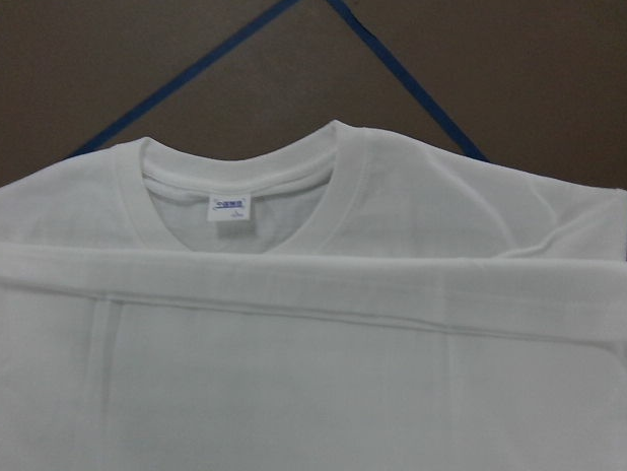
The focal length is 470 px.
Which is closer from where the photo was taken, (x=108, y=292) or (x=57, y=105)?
(x=108, y=292)

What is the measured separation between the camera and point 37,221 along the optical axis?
1.167 feet

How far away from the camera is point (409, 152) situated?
33.7 centimetres

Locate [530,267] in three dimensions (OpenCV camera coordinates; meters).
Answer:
(0.145, 0.021, 0.315)

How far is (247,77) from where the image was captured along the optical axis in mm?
371

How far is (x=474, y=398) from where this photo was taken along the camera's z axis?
0.305m

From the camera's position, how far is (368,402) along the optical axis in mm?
310

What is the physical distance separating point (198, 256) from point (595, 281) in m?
0.271

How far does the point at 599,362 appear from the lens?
0.302 metres

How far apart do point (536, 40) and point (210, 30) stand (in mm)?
255

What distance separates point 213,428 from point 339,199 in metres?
0.180

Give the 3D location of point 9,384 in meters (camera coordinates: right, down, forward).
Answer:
(-0.218, 0.107, 0.335)

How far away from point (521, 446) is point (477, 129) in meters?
0.217

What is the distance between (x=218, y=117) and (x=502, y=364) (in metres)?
0.272

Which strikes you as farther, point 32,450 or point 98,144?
point 98,144

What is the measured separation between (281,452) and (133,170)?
9.00 inches

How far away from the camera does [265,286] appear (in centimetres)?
33.3

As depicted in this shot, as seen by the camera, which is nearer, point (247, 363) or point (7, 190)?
point (247, 363)

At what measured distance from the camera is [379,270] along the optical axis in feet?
1.078

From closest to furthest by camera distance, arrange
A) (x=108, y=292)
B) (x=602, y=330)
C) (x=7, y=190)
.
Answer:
(x=602, y=330) → (x=108, y=292) → (x=7, y=190)

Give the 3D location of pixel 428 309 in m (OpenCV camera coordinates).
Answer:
(0.078, 0.050, 0.320)

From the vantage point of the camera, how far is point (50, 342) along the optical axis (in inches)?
13.28

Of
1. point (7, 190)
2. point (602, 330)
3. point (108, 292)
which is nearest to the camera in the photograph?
point (602, 330)
